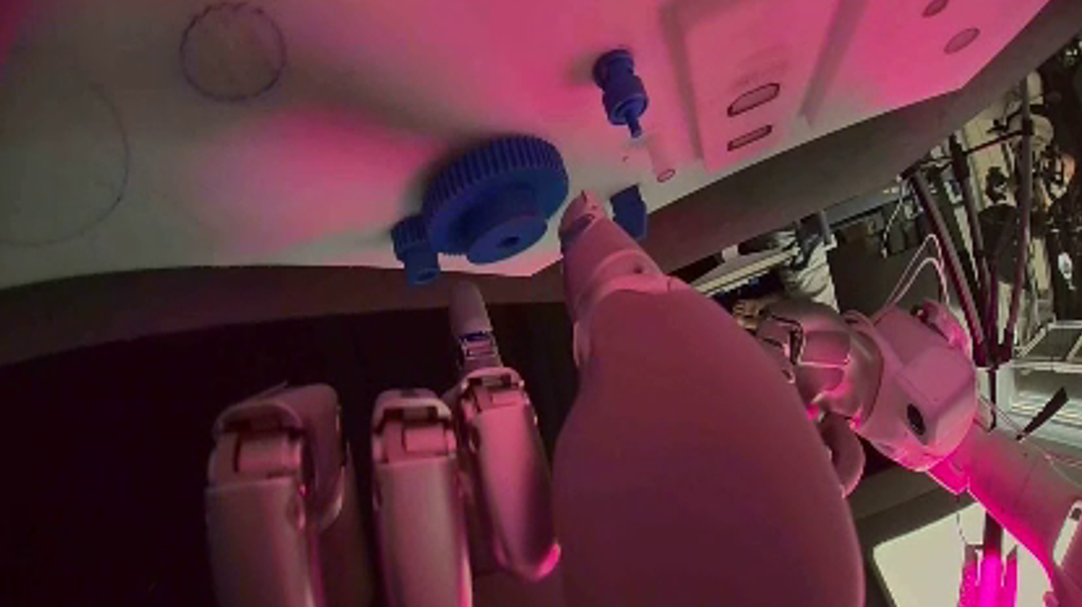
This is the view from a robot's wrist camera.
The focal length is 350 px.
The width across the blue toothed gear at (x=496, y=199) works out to 5.5 cm.
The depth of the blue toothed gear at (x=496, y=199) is 12.4 cm.
